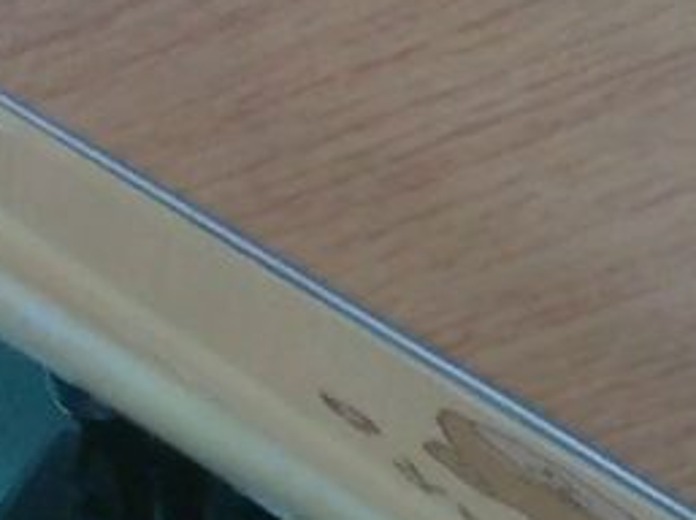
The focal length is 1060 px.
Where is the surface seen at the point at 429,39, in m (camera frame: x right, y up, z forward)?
(0.008, 0.021, 0.102)

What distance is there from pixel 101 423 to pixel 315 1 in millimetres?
44

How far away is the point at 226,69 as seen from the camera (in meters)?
0.10

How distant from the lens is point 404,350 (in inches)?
4.10

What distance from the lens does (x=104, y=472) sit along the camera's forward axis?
0.268 feet

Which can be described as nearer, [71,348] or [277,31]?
[71,348]

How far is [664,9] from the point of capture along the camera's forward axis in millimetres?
102

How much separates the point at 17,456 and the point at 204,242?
2.9cm

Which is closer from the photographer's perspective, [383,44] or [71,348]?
[71,348]

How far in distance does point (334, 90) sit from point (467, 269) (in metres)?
0.02

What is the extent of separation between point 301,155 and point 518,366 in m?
0.03

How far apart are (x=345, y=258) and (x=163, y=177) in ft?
0.06

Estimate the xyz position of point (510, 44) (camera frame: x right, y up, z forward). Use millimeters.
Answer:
(15, 20, 102)

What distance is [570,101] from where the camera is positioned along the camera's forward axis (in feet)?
0.34

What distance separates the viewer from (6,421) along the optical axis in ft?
0.34

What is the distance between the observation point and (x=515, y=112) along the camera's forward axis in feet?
0.34

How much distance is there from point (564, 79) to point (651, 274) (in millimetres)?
20

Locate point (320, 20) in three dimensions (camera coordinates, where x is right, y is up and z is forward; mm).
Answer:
(-3, 23, 101)

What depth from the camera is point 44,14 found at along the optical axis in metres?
0.10

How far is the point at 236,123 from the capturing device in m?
0.10
